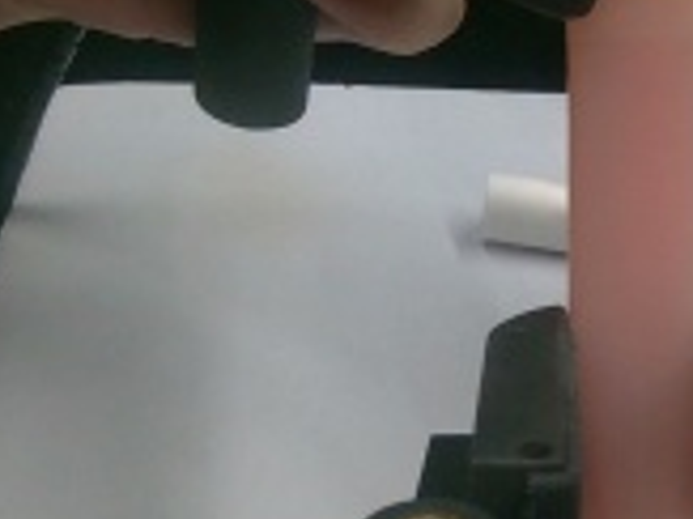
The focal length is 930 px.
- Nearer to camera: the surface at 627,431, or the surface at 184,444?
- The surface at 627,431.
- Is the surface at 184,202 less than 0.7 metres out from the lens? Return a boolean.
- True
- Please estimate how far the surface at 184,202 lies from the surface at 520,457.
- 0.291 metres.
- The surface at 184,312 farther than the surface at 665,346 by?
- 0.208 metres.
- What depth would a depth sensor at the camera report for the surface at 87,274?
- 0.312 metres.
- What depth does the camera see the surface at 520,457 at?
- 0.072 metres.
